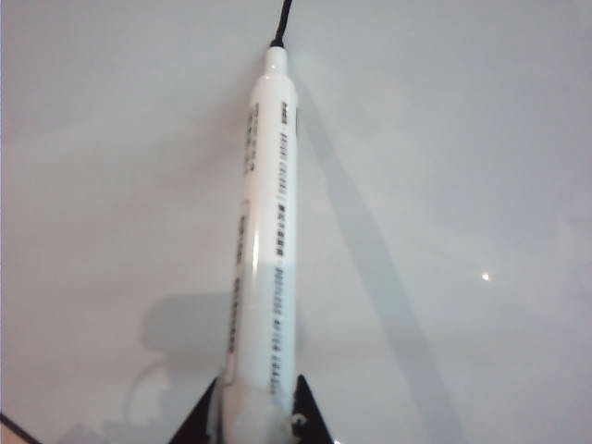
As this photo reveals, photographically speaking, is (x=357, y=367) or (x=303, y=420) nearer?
(x=303, y=420)

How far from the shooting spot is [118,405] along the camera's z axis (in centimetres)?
29.0

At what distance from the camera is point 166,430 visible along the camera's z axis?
27.7 centimetres

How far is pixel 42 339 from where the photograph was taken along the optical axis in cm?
30.0

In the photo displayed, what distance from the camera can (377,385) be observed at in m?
0.190

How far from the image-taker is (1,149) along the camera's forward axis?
25.5cm

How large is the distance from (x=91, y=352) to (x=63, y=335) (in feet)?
0.080

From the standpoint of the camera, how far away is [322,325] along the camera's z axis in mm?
197

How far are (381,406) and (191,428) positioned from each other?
131mm

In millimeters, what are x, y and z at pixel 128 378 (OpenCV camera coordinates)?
(-112, 102, 274)

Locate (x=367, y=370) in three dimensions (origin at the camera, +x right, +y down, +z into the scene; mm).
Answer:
(30, 68, 191)

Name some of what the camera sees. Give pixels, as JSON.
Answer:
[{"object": "marker", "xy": [264, 251]}]

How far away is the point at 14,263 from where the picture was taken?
28.0cm

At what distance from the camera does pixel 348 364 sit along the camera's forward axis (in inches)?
7.60

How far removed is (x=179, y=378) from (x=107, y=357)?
57mm
